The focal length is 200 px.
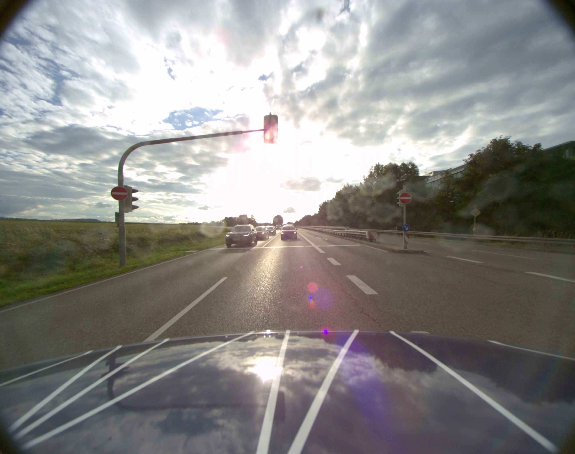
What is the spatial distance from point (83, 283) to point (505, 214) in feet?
86.5

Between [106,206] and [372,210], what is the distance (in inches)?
1501

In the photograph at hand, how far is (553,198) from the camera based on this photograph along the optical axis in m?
13.8

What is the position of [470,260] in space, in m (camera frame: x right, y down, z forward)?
(8.03, 1.39, 8.90)

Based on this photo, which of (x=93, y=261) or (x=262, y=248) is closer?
(x=93, y=261)

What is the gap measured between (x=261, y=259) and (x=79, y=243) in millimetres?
9472

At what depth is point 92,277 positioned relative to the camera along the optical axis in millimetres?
6596

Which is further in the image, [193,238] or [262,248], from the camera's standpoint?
[193,238]

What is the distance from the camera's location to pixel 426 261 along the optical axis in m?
8.57

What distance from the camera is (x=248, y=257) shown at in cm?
1043

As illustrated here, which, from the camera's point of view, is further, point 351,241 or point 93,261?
point 351,241

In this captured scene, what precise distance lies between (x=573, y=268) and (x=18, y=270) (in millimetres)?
20391

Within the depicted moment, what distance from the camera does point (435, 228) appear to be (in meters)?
27.9

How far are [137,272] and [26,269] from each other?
4.22m

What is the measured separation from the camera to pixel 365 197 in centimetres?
4093

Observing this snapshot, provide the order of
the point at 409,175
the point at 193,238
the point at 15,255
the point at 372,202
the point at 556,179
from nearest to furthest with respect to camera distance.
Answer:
the point at 15,255, the point at 556,179, the point at 193,238, the point at 409,175, the point at 372,202

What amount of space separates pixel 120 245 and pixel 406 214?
137 ft

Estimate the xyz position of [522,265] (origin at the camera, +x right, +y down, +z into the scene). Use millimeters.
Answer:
(9276, 1418, 8009)

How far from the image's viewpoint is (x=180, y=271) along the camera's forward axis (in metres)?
7.74

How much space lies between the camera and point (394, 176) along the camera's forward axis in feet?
107

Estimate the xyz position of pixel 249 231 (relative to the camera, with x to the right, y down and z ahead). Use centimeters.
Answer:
(-319, 23, 1646)

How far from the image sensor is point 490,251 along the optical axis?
12.6 meters

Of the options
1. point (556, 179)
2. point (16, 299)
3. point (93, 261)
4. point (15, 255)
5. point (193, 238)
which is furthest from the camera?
point (193, 238)
